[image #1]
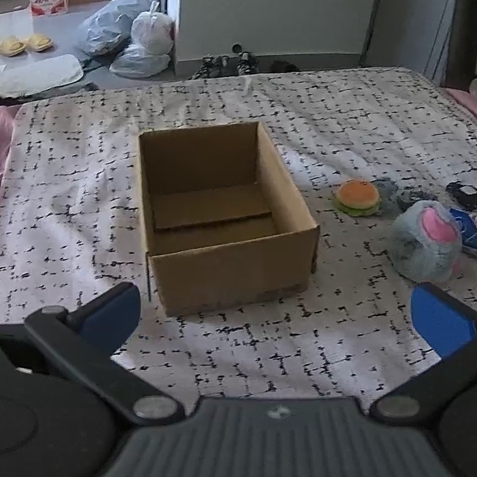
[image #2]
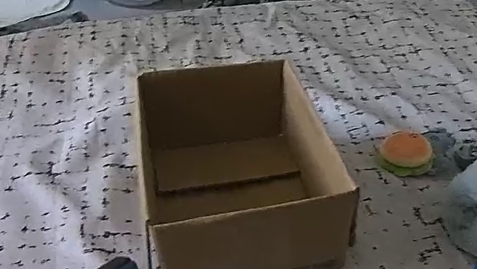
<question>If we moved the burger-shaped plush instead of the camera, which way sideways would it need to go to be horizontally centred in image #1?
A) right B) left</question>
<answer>B</answer>
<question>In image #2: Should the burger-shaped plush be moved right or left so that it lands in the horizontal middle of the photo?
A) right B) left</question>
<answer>B</answer>
